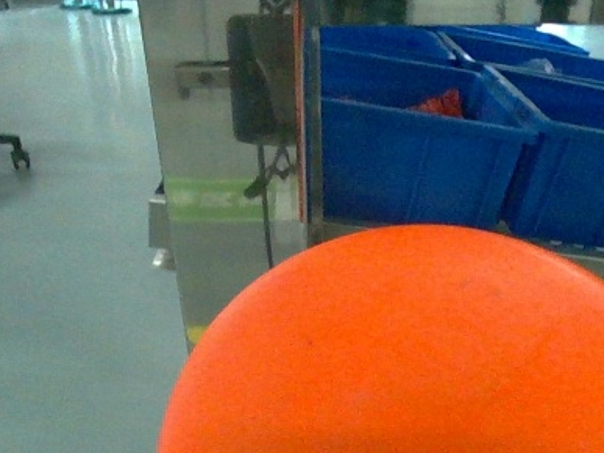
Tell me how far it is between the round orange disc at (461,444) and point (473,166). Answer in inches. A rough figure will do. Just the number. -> 32
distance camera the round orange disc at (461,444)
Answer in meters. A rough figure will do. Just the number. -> 0.06
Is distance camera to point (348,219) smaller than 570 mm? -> nope
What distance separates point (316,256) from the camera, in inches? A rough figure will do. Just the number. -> 3
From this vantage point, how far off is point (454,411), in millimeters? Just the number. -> 66
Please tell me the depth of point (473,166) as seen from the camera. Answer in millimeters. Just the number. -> 845
